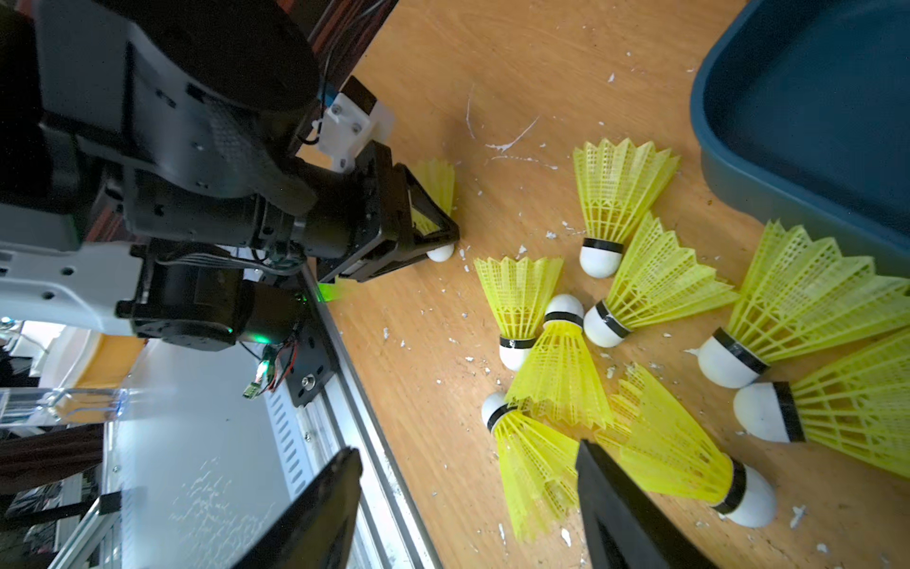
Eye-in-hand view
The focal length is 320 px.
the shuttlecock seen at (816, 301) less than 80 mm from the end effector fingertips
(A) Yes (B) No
(B) No

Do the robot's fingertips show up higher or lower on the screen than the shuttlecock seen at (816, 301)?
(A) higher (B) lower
(B) lower

